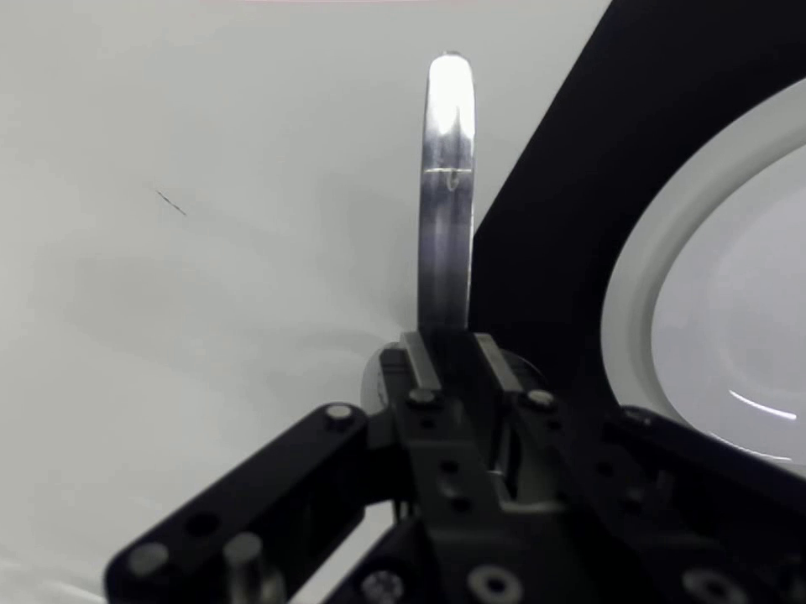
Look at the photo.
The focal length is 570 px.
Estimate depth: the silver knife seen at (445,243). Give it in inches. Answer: Approx. 6.5in
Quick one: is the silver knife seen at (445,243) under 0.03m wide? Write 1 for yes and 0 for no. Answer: 1
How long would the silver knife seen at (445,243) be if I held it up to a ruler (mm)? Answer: Approx. 77mm
